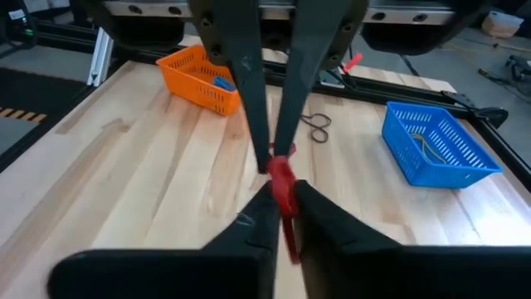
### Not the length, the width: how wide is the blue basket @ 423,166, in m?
~0.169 m.

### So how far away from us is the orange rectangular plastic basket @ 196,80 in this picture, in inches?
~16.7 in.

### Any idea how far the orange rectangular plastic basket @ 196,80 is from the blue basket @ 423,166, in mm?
~353 mm.

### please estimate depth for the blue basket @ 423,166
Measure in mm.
~363 mm.

